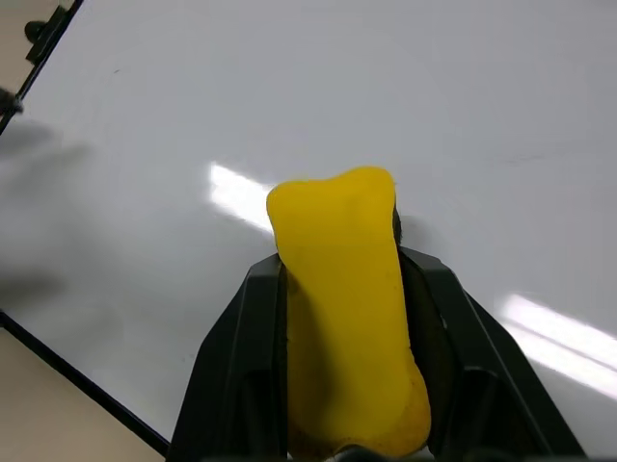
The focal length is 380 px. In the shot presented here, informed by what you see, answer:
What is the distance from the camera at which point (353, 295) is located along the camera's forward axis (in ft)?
0.267

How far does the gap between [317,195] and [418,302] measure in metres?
0.036

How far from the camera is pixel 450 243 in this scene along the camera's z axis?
0.363ft

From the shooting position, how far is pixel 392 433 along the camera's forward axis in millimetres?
69

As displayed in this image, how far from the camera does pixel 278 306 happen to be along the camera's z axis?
73 mm

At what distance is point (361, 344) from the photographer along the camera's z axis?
0.077 metres

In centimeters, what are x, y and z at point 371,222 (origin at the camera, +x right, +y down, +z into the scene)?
(1.6, -0.2, 8.9)

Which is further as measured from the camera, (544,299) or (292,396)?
(544,299)

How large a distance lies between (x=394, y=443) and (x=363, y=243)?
40 mm

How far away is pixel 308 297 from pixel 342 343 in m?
0.012

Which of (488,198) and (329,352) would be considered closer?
(329,352)

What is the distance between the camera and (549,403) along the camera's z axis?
0.190ft

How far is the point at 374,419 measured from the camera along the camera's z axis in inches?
2.79

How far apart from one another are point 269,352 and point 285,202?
44mm

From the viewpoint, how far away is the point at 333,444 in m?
0.072

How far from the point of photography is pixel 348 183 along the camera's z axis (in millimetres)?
97

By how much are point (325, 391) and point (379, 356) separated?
1.3cm

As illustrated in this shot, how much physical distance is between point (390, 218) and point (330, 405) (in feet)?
0.142

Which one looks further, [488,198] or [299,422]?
[488,198]

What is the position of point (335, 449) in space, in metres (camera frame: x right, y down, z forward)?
(0.006, 0.041, 0.071)

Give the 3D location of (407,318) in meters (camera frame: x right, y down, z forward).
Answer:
(0.023, 0.019, 0.084)
